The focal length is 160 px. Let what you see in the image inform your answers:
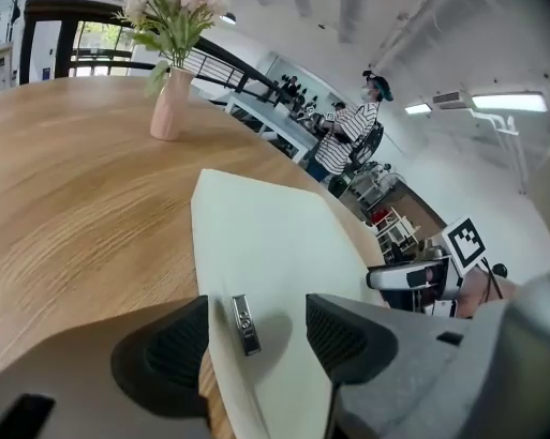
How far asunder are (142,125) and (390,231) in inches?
149.49

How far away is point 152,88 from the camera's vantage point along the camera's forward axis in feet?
0.525

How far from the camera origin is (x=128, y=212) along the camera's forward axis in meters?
0.131

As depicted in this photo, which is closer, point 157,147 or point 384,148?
point 157,147

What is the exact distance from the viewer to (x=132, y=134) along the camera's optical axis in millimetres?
199

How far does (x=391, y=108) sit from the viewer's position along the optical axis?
12.683 ft

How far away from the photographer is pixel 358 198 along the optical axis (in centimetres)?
508.6

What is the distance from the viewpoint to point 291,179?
0.466 m

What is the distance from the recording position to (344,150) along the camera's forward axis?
1.289 meters

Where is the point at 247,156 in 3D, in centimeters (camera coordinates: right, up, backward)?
(-6.9, 16.1, -39.3)

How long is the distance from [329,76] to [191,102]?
5.693m

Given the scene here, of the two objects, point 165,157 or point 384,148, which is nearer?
point 165,157

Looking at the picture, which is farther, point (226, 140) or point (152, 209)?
point (226, 140)

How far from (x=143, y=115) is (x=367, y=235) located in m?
0.779

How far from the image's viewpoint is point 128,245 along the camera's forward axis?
0.376 ft

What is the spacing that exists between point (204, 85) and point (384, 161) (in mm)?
7094

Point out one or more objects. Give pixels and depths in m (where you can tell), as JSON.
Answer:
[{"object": "small metal clip", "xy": [246, 326]}, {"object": "vase", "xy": [173, 104], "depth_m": 0.201}, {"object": "striped shirt", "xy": [338, 151], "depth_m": 1.304}]

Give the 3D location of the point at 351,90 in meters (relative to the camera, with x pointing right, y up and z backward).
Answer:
(2.437, 3.935, -4.006)
